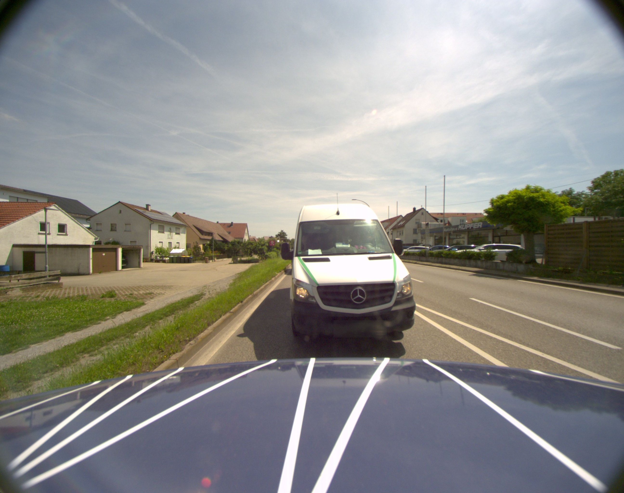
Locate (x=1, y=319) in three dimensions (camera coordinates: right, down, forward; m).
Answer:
(-8.78, 1.99, 6.18)

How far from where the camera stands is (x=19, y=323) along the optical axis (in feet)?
18.8

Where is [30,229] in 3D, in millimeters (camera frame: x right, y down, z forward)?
(-24710, -1695, 19179)

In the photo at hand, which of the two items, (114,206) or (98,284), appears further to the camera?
(114,206)

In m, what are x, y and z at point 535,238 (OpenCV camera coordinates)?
(11.13, -0.53, 10.99)

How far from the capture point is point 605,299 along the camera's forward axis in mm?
6231

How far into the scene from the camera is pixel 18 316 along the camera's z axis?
644cm

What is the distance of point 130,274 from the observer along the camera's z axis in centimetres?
1958

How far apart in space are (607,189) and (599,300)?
156 feet

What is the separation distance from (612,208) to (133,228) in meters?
70.1

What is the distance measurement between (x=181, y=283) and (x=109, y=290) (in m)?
3.24

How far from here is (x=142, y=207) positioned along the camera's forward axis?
3809cm

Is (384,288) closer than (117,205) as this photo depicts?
Yes

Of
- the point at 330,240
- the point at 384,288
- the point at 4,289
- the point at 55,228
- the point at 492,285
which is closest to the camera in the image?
the point at 384,288

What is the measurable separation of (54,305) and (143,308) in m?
2.86

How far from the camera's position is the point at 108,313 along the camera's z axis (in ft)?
22.9

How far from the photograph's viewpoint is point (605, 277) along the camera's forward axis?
739 cm

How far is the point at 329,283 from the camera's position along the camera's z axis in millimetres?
3143

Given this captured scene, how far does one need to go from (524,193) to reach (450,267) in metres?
6.01

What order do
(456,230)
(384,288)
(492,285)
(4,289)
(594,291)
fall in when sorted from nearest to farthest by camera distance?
(384,288) → (594,291) → (492,285) → (4,289) → (456,230)

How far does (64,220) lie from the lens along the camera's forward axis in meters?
21.9

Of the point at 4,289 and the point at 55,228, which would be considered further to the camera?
the point at 55,228

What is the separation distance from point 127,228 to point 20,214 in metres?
15.1
